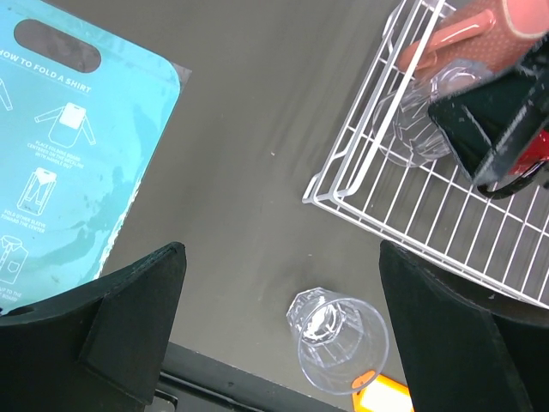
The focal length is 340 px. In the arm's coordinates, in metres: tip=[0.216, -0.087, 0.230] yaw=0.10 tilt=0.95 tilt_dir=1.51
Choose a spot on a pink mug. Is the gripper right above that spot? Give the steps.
Pink mug: pixel (491, 32)
Spot straight below the gripper: (238, 237)
Offset right in the image ≈ 0.192 m
Offset up in the image ≈ 0.170 m
Image right, in the arm's axes = (cos(yaw), sin(yaw)) = (cos(0.10), sin(0.10)) = (0.995, 0.100)
Image up, in the arm's axes = (-sin(yaw), cos(yaw)) = (-0.100, 0.995)
Move = offset right × image right + offset up × image up = 0.192 × (0.995, 0.100) + 0.170 × (-0.100, 0.995) = (0.174, 0.188) m
New position = tip + move = (0.216, -0.087) + (0.174, 0.188) = (0.390, 0.101) m
Length of the move = √(0.174² + 0.188²) = 0.256 m
Lined up (within 0.02 m)? 0.256 ≥ 0.02, so no
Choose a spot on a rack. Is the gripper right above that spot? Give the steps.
Rack: pixel (425, 208)
Spot straight below the gripper: (238, 237)
Offset right in the image ≈ 0.225 m
Offset up in the image ≈ 0.034 m
Image right, in the arm's axes = (cos(yaw), sin(yaw)) = (cos(0.10), sin(0.10)) = (0.995, 0.100)
Image up, in the arm's axes = (-sin(yaw), cos(yaw)) = (-0.100, 0.995)
Move = offset right × image right + offset up × image up = 0.225 × (0.995, 0.100) + 0.034 × (-0.100, 0.995) = (0.220, 0.056) m
New position = tip + move = (0.216, -0.087) + (0.220, 0.056) = (0.436, -0.031) m
Length of the move = √(0.220² + 0.056²) = 0.227 m
Lined up (within 0.02 m)? 0.227 ≥ 0.02, so no
